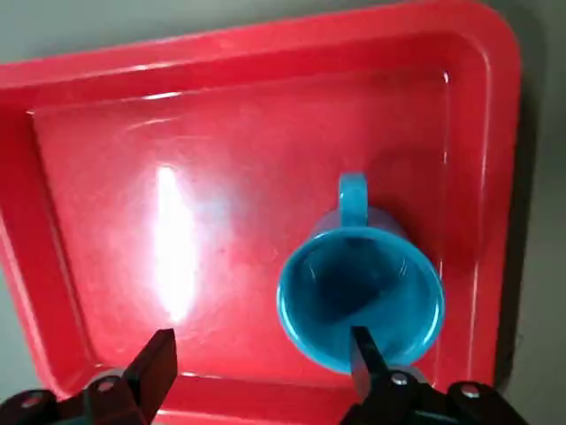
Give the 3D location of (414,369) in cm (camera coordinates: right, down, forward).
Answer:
(9.0, 10.7, 23.5)

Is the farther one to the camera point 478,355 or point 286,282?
point 478,355

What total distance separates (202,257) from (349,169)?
4.77 inches

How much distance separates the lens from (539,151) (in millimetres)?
187

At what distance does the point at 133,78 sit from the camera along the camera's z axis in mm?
199

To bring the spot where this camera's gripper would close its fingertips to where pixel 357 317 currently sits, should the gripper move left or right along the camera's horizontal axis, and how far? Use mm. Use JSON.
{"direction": "right", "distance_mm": 53}

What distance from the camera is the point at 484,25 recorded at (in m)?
0.15

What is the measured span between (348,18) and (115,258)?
0.757ft

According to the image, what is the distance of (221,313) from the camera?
258 millimetres

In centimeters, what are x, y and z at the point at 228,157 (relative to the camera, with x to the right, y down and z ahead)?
(-3.6, -3.7, 22.4)

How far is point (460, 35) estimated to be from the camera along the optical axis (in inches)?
6.02

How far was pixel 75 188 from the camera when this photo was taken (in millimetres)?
255

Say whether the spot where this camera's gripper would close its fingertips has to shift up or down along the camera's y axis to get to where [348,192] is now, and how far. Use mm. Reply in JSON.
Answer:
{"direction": "up", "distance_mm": 65}

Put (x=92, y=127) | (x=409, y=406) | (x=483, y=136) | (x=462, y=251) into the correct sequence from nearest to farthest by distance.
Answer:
1. (x=409, y=406)
2. (x=483, y=136)
3. (x=462, y=251)
4. (x=92, y=127)

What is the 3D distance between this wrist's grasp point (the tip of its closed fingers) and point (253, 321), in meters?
0.10

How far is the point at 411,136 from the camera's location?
197 mm

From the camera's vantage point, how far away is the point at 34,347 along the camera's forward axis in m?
0.27

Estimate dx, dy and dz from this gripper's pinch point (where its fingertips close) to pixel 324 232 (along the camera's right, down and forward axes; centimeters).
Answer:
(2.7, -4.6, 0.1)

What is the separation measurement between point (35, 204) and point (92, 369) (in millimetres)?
149

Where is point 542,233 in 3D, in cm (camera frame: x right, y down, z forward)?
(15.1, 1.1, 19.8)

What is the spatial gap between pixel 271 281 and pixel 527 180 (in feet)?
0.55

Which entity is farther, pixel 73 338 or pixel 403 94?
pixel 73 338

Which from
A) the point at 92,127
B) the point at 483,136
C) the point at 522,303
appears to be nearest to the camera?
the point at 483,136

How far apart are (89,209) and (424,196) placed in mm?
237

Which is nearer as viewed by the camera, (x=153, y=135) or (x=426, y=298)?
(x=426, y=298)

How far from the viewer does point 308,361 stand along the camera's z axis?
9.97 inches

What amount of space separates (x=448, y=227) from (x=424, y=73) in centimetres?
8.8
